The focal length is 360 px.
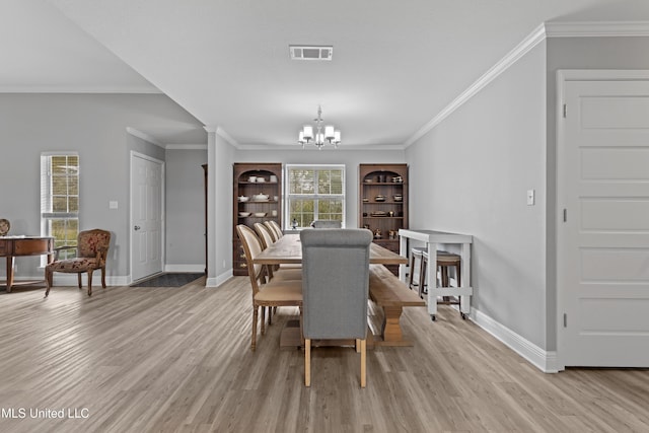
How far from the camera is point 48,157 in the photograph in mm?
5777

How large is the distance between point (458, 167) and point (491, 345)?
2102 mm

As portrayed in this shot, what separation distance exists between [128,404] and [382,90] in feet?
11.7

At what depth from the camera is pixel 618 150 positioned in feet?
8.47

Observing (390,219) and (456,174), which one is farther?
(390,219)

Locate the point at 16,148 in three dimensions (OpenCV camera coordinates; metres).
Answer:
(-4.88, -1.08, 5.74)

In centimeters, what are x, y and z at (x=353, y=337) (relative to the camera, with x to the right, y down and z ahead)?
(18, 76, 228)

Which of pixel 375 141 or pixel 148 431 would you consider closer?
pixel 148 431

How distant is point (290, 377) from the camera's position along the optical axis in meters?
2.44

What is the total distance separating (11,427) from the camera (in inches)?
73.4

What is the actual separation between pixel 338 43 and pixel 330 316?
6.84ft

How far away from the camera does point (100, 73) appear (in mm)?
4922

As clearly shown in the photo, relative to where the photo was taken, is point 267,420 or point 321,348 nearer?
point 267,420

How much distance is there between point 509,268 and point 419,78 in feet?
6.51

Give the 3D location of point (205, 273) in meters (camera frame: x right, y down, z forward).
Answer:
(-2.21, 1.05, 6.70)

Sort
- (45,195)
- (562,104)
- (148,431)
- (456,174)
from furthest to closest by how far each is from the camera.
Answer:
(45,195) → (456,174) → (562,104) → (148,431)

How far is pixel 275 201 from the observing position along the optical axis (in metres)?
6.98

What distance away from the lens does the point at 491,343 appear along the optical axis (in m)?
3.14

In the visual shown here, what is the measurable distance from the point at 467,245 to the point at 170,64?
342 centimetres

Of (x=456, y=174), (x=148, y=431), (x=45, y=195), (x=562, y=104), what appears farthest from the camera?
(x=45, y=195)

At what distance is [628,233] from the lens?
2.55 m

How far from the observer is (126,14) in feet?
8.00

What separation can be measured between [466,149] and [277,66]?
226 cm
